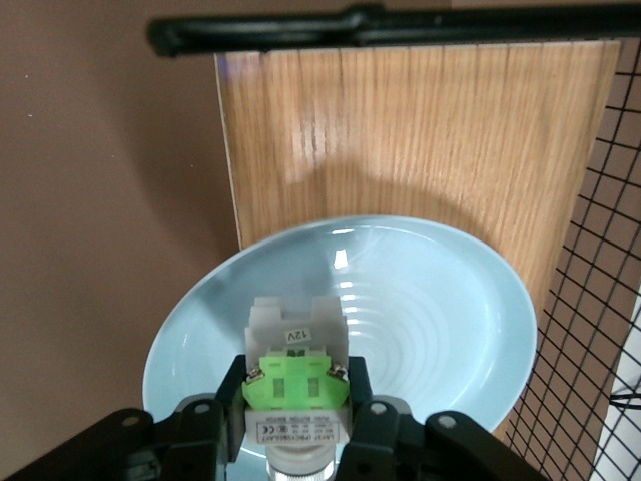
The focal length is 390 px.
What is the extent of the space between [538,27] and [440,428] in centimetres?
9.6

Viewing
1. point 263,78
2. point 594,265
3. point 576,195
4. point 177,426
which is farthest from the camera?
point 594,265

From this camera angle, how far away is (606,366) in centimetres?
49.7

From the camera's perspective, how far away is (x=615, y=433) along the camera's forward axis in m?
0.57

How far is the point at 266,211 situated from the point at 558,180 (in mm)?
130

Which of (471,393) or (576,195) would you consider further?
(471,393)

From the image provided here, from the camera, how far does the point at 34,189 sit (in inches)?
11.37

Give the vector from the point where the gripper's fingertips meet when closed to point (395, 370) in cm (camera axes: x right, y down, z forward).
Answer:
(4.8, 0.4, 4.1)

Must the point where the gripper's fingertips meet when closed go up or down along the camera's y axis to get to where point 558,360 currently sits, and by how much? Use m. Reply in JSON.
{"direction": "down", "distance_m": 0.080}

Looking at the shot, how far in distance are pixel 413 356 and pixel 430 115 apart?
0.12 meters

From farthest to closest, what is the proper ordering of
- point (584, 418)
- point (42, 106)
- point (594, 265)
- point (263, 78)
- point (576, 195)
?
1. point (584, 418)
2. point (594, 265)
3. point (42, 106)
4. point (576, 195)
5. point (263, 78)

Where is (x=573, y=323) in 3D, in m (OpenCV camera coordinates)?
(0.292, 0.092, 0.450)

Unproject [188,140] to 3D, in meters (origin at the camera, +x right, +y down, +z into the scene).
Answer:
(-0.101, -0.078, 0.290)

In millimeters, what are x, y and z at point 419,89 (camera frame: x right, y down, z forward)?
(36, -59, 147)

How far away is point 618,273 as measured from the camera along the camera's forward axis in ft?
1.29

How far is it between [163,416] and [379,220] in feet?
0.42

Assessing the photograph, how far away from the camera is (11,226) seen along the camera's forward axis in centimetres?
29.8

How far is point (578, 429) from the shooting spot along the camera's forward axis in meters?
0.56

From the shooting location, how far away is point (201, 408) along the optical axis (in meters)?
0.12

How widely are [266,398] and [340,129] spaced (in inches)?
4.03

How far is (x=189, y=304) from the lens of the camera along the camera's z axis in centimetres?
15.6

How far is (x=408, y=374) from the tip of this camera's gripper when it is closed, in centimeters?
7.2

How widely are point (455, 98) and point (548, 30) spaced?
3.58 inches

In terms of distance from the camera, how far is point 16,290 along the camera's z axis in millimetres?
323

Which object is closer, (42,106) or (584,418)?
(42,106)

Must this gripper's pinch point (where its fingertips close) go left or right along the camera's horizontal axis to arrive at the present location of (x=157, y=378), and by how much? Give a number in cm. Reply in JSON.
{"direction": "left", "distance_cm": 6.1}

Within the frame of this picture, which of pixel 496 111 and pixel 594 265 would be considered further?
pixel 594 265
